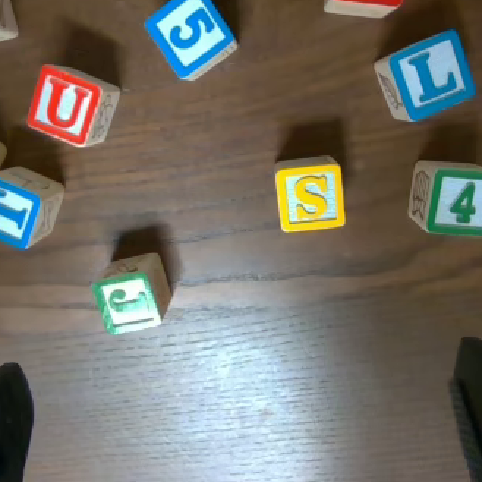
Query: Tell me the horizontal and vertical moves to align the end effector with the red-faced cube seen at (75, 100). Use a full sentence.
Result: Along its own axes, the gripper should go toward the red-faced cube seen at (75, 100) by 7 cm left and 3 cm up.
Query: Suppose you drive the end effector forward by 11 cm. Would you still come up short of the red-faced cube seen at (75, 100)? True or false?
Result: True
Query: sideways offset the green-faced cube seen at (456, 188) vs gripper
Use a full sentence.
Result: Measured sideways from the fingers, the position of the green-faced cube seen at (456, 188) is 10 cm right.
